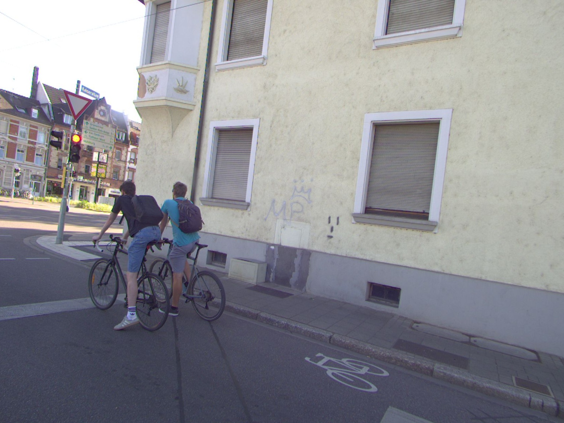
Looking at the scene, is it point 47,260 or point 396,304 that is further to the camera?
point 396,304

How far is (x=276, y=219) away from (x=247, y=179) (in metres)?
1.21

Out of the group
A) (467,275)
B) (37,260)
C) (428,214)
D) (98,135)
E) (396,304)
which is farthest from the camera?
(98,135)

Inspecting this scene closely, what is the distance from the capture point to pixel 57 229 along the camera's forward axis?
1406 centimetres

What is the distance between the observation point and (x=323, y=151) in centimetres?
730

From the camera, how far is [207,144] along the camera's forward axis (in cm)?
892

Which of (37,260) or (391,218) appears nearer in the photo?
(391,218)

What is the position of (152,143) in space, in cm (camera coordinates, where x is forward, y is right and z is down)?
(998, -374, -190)

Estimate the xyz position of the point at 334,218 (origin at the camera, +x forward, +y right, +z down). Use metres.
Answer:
(7.10, 1.06, 0.14)

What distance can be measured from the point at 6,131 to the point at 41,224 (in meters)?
45.9

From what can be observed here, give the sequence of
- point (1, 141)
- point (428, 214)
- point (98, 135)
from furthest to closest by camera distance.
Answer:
point (1, 141), point (98, 135), point (428, 214)

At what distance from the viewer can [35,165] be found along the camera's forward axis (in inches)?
2044

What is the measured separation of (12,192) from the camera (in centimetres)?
4552

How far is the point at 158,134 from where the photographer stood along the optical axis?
9843 millimetres

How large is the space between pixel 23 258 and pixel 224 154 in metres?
5.04

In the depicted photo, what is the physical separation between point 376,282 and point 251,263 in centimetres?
259

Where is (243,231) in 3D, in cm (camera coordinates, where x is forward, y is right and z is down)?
(815, -90, 45)

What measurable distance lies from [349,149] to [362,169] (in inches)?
18.6

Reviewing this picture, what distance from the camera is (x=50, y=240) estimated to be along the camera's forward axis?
10503mm

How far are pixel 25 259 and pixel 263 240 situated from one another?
5.18 meters

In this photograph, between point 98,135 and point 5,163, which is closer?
point 98,135

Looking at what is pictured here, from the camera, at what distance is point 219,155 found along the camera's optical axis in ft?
29.2

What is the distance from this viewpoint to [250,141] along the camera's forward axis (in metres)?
8.46
